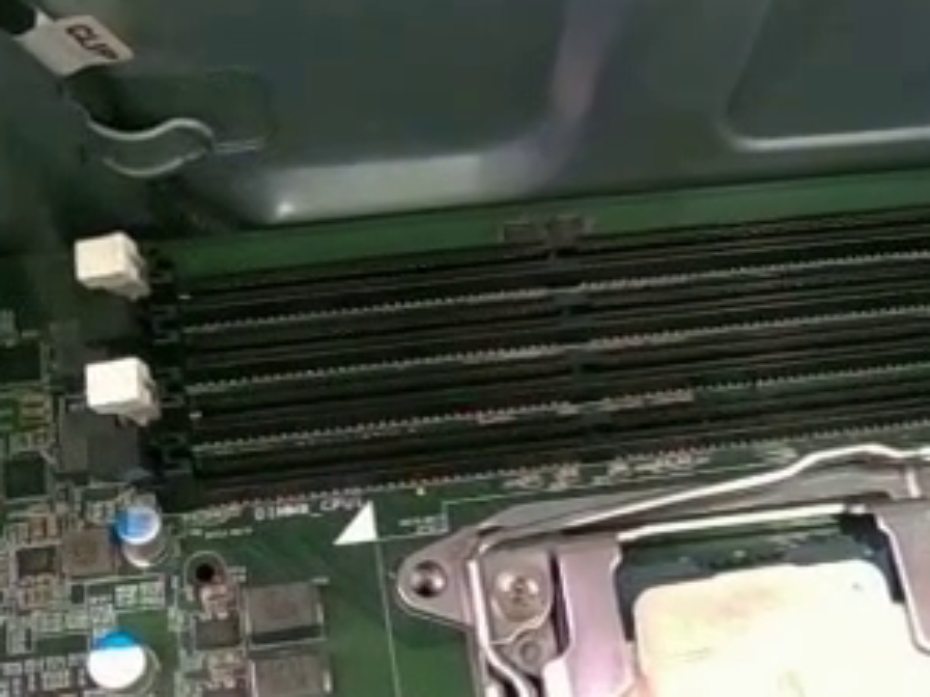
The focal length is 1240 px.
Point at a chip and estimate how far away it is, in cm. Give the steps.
Pixel: (290, 682)
Edges: (254, 686), (328, 675)
Apparent size = √((328 − 254)² + (686 − 675)²) = 75 px
True size ≈ 1.0 cm
Depth = focal length × true size / apparent size = 1240 × 1.0 / 75 = 16.5 cm
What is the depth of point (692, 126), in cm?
19.6
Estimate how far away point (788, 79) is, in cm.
18.8
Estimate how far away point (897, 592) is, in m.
0.18
